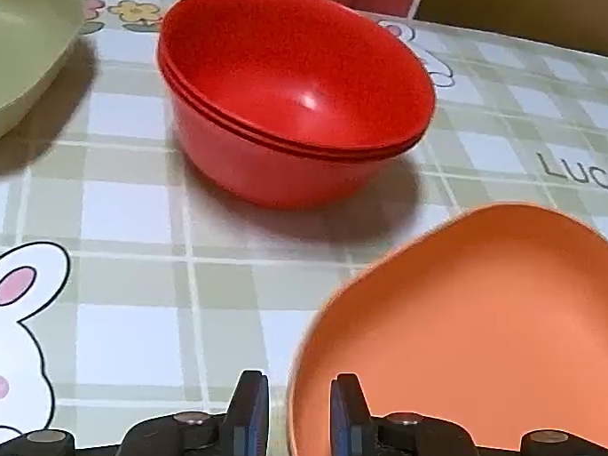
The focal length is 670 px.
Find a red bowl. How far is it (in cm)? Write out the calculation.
Location: (270, 177)
Edge pixels: (177, 133), (355, 190)
Apparent size = √((355 - 177)² + (190 - 133)²) = 187 px
Real size ≈ 7.3 cm
Depth = focal length × real size / apparent size = 670 × 7.3 / 187 = 26.2 cm
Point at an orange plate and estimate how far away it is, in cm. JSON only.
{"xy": [511, 321], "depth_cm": 21.2}
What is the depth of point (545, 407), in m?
0.193
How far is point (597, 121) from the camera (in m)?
0.427
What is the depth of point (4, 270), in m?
0.220
